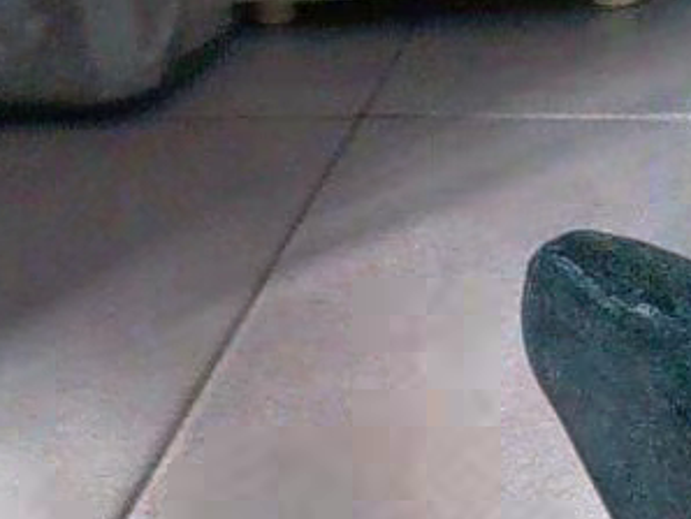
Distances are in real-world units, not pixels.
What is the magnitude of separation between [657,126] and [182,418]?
19.8cm

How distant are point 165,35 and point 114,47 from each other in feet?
0.079

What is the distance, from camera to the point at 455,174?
303mm

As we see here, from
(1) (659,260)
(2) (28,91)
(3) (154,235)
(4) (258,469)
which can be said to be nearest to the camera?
(1) (659,260)

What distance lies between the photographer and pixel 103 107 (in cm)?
36.2

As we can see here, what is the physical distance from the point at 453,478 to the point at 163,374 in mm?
73

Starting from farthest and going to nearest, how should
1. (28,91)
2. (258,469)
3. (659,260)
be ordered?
(28,91), (258,469), (659,260)

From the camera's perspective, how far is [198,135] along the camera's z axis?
347mm

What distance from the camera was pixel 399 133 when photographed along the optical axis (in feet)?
1.095

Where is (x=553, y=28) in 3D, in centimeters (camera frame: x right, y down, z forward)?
(8.8, -10.0, 41.9)

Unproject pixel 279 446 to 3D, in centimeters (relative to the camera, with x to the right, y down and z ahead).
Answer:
(-1.4, 3.8, 19.4)

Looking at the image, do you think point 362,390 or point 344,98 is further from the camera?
point 344,98

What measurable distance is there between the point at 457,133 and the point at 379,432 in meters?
0.159

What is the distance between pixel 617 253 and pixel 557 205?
189 mm

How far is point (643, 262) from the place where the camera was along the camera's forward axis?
91 millimetres

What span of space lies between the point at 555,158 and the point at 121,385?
16.1cm

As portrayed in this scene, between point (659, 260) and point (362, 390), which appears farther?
point (362, 390)

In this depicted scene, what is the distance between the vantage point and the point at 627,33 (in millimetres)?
409

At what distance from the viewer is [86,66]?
13.75 inches

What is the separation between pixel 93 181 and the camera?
0.318m

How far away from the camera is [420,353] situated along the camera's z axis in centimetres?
22.0

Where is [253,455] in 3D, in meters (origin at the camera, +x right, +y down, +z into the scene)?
(-0.019, 0.040, 0.192)
